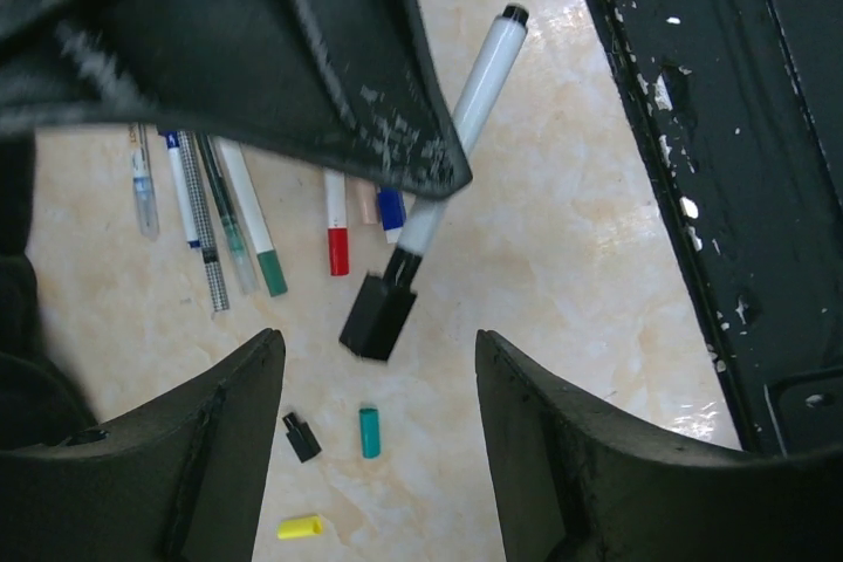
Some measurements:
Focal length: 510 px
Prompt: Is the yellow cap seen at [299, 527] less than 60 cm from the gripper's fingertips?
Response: yes

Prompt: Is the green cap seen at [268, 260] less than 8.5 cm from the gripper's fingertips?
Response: no

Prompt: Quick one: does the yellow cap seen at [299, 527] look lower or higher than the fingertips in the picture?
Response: lower

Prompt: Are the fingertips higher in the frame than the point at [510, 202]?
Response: no

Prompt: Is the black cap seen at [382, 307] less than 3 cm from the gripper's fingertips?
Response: yes

